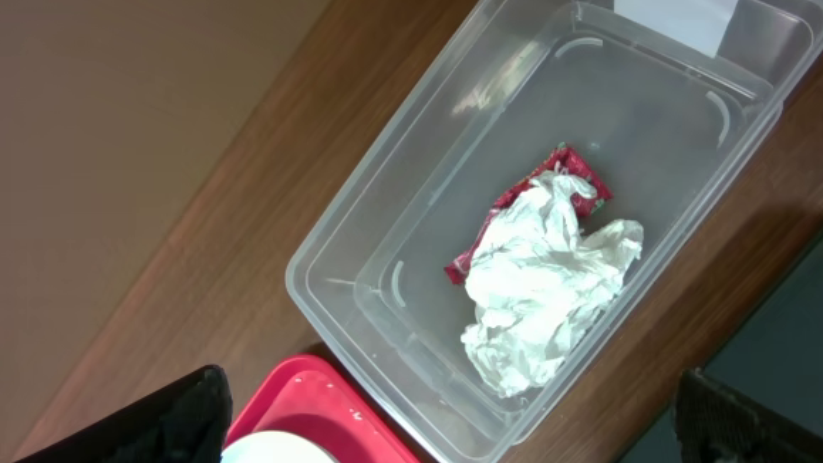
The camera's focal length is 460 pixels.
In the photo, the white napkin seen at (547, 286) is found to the right of the gripper.
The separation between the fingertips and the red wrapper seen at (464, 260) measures 10.4 inches.
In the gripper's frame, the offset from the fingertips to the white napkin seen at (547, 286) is 2.5 inches right, 3.9 inches down and 7.6 inches forward.
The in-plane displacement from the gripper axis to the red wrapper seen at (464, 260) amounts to 0.4 inches right and 4.2 inches down.
